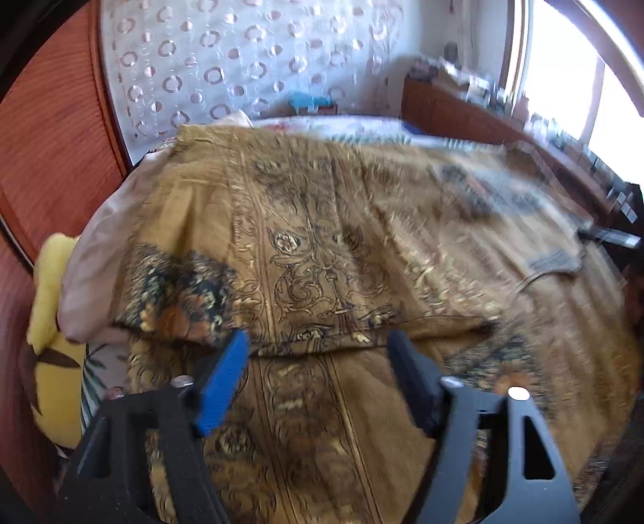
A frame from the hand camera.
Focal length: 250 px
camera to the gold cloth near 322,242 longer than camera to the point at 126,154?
No.
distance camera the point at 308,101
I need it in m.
1.520
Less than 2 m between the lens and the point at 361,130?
Yes.
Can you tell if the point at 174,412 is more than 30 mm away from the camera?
Yes.
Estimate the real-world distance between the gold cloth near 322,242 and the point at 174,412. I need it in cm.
14.3
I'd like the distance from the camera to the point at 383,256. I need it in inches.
6.7
